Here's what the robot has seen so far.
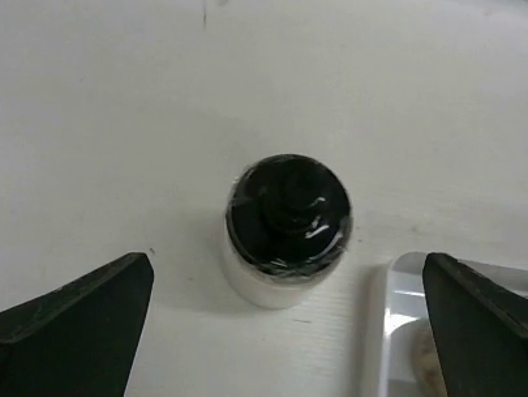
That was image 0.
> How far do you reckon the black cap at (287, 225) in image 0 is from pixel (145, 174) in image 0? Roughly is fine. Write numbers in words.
sixteen centimetres
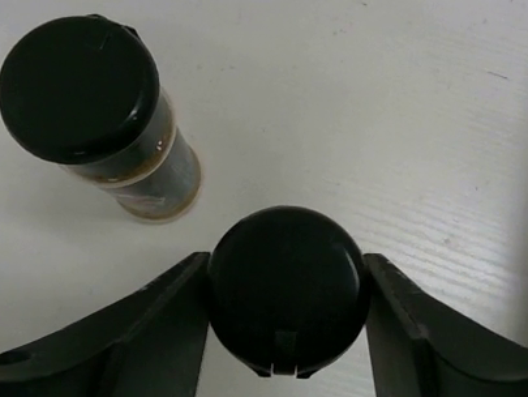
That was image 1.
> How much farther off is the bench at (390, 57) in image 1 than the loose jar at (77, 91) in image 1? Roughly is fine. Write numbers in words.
eleven centimetres
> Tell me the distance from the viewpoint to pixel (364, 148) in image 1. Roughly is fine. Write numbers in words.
twenty-four centimetres
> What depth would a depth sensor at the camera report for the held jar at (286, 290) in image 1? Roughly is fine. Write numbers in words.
twelve centimetres
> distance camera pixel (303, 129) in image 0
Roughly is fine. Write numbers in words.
thirty-six centimetres
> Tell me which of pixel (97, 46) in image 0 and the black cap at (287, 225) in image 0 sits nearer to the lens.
the black cap at (287, 225) in image 0
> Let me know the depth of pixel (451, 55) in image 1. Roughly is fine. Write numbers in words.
twenty-five centimetres
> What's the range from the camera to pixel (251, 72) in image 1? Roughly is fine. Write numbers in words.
twenty-five centimetres
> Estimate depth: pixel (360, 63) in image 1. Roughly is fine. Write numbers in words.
twenty-five centimetres
